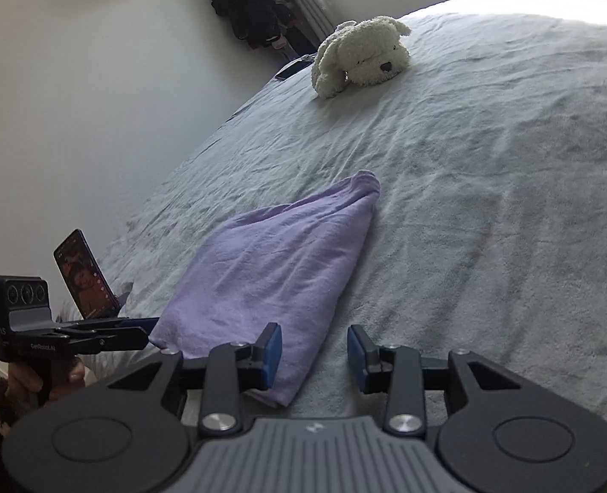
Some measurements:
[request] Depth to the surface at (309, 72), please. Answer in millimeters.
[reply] 1139 millimeters.
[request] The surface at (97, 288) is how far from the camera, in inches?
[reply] 17.0 inches.
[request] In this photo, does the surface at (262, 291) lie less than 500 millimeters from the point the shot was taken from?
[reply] Yes.
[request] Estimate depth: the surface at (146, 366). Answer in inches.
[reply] 2.9 inches.
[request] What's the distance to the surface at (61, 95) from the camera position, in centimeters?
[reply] 123.0 centimeters.
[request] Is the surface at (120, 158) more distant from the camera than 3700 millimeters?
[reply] No.
